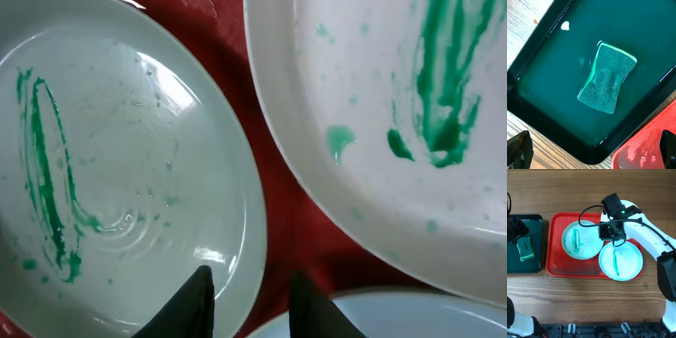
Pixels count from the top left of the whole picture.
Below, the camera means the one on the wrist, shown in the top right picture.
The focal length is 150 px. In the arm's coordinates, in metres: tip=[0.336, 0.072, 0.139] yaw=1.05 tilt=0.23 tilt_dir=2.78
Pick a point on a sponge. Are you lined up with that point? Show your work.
Sponge: pixel (607, 78)
Going straight down, the gripper lands at: (599, 88)
Offset right in the image ≈ 0.011 m
Offset up in the image ≈ 0.015 m
Image right, in the arm's axes = (cos(yaw), sin(yaw)) = (cos(1.05), sin(1.05)) = (0.498, 0.867)
Image up, in the arm's axes = (-sin(yaw), cos(yaw)) = (-0.867, 0.498)
Move = offset right · image right + offset up · image up = 0.011 · (0.498, 0.867) + 0.015 · (-0.867, 0.498) = (-0.008, 0.017) m
New position = tip + move = (0.336, 0.072) + (-0.008, 0.017) = (0.328, 0.089) m
Distance to move = √((-0.008)² + 0.017²) = 0.019 m
Lined up (within 0.02 m)? 0.019 < 0.02, so yes
